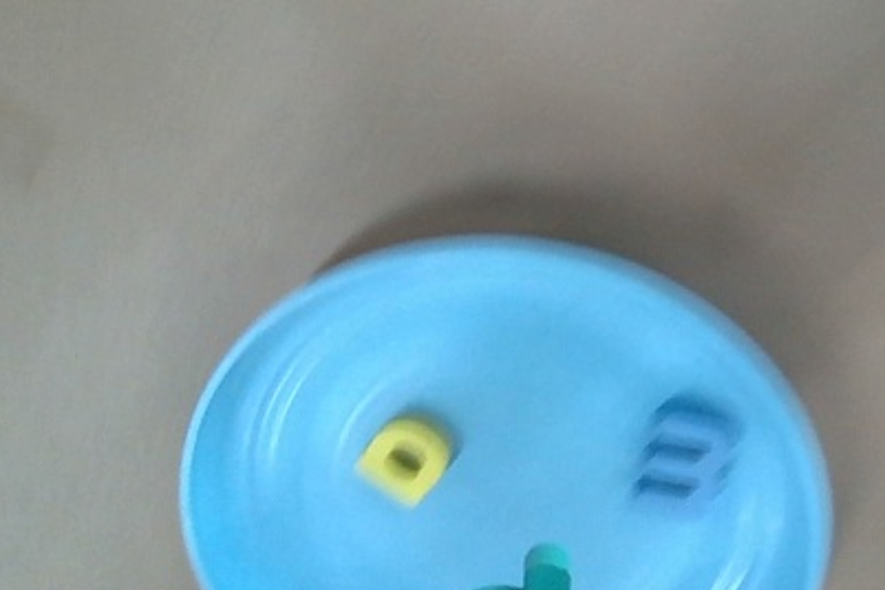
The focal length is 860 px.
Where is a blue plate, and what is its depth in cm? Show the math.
Pixel: (548, 352)
Endpoints: (184, 455), (826, 490)
Size in pixels = sqrt((826 - 184)**2 + (490 - 455)**2) = 643 px
Physical size ~ 19.0 cm
Depth = focal length * physical size / size in pixels = 860 * 19.0 / 643 = 25.4 cm
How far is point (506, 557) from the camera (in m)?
0.287
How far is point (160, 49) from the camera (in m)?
0.231
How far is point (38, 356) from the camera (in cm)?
27.2
